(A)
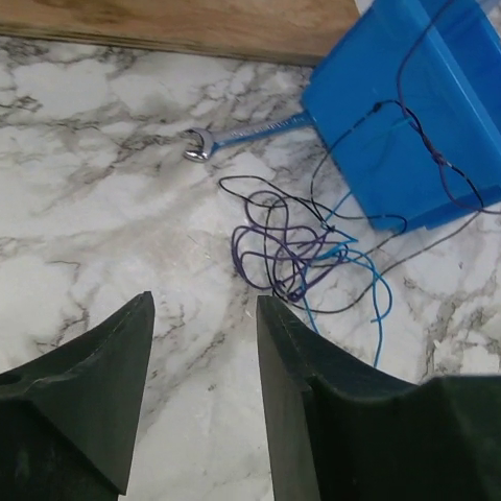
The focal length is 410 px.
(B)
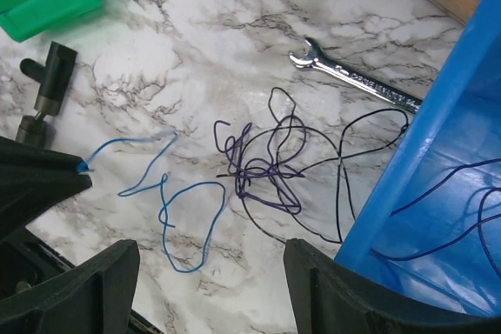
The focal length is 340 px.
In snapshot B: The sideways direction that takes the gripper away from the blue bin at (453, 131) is left.
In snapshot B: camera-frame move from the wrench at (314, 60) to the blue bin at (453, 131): 8.5 cm right, 6.4 cm down and 3.9 cm back
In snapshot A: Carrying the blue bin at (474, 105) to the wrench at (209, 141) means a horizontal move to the left in the frame.
